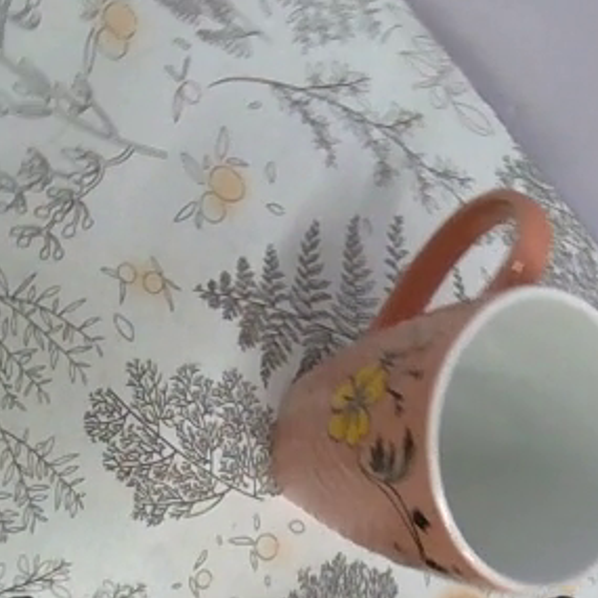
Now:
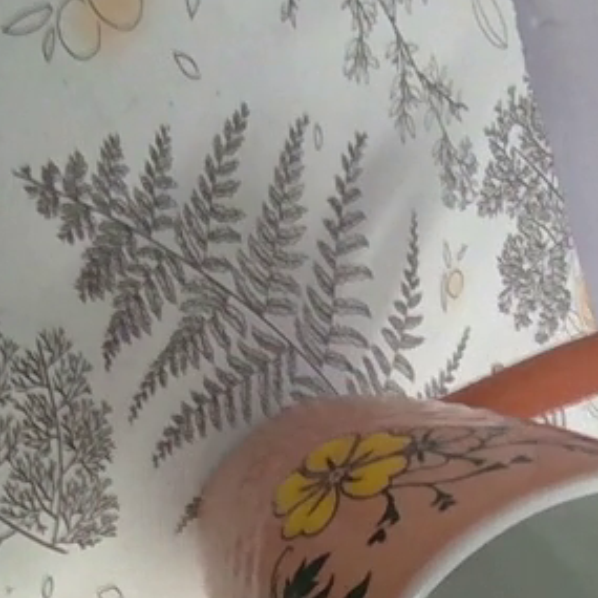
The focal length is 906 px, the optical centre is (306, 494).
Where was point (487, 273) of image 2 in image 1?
hidden
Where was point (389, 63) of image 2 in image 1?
[406, 170]
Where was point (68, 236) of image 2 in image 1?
[228, 316]
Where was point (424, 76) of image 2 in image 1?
[434, 169]
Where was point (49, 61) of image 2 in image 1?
[200, 228]
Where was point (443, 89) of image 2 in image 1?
[451, 173]
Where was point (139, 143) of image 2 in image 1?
[257, 257]
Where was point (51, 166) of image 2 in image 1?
[212, 281]
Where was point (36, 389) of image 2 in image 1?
[227, 404]
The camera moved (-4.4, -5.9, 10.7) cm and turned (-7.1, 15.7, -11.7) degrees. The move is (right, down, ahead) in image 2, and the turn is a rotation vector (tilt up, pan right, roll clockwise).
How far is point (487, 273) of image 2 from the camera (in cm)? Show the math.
In image 1: hidden, so can't triangulate
Estimated depth ~ 26.4 cm
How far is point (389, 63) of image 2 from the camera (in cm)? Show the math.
In image 1: (406, 170)
Lens distortion: small
Corrected for the turn = (406, 170) rotated by (7.1, -15.7, 11.7) degrees = (236, 41)
Disparity in x = 236 - 389 = -153 px
Pixels from centre = 236 - 306 = -70 px
Depth = (focal length * move right - pixels from centre * move ahead) / disparity = (906 * (-4.4) - (-70) * 10.7) / (-153) = (-3986.4 - (-749)) / (-153) = -3237.4 / (-153) = 21.2 cm
